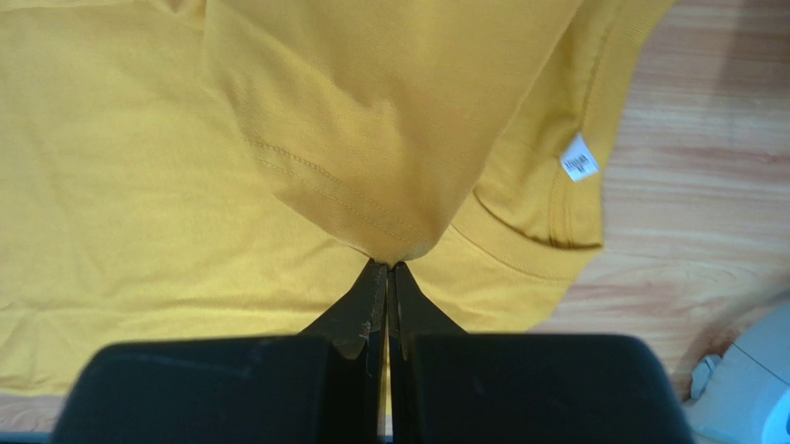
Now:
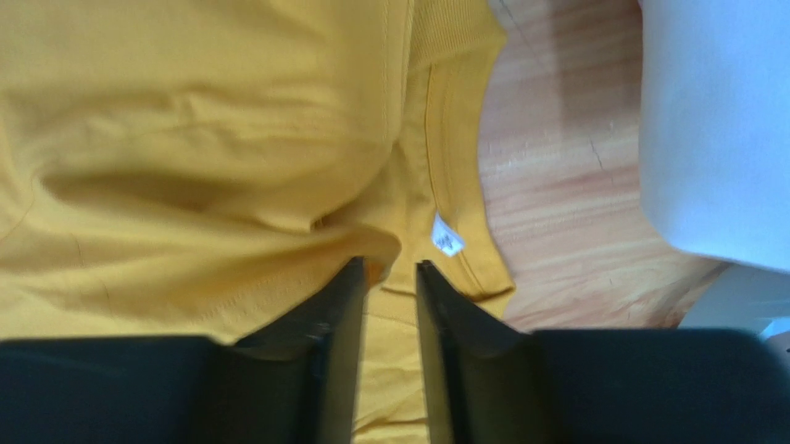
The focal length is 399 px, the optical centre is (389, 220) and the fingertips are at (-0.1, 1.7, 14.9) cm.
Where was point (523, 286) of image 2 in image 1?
[608, 252]
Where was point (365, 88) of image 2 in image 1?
out of view
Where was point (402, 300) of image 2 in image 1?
[495, 227]
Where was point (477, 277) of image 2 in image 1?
[572, 224]
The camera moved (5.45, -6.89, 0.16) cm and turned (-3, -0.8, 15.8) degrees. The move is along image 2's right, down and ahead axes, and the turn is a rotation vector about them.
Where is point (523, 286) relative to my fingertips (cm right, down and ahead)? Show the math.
In image 1: (608, 252)
Lens distortion: small
With the camera's turn undone = (608, 252) rotated by (3, 0.8, -15.8) degrees = (613, 169)
Disparity in y = 169 − 286 = -117 px
Pixels from centre = 169 − 220 = -51 px
Depth = (focal length × move down − pixels from centre × move ahead) ÷ disparity = (399 × (-6.89) − (-51) × 0.16) ÷ (-117) = (-2749.11 − (-8.16)) ÷ (-117) = -2740.95 ÷ (-117) = 23.4 cm
Right of the camera = (x − centre x) × depth ÷ focal length = (523 − 389) × 23.4 ÷ 399 = 7.9 cm
Down from the camera = (y − centre y) × depth ÷ focal length = (286 − 220) × 23.4 ÷ 399 = 3.9 cm
Offset = (right, down, depth) − fingertips = (7.9, 3.9, 23.4) − (-0.1, 1.7, 14.9) = (8.0, 2.2, 8.5) cm
Would closing now pinch that exact spot? no
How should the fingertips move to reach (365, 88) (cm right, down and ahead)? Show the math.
In image 1: out of view, so can't triangulate
Depth ≈ 14.6 cm
Right of the camera = (x − centre x) × depth ÷ focal length = (365 − 389) × 14.6 ÷ 399 = -0.9 cm
Down from the camera = (y − centre y) × depth ÷ focal length = (88 − 220) × 14.6 ÷ 399 = -4.8 cm
Offset = (right, down, depth) − fingertips = (-0.9, -4.8, 14.6) − (-0.1, 1.7, 14.9) = (-0.8, -6.5, -0.3) cm
Would closing now pinch that exact spot? no
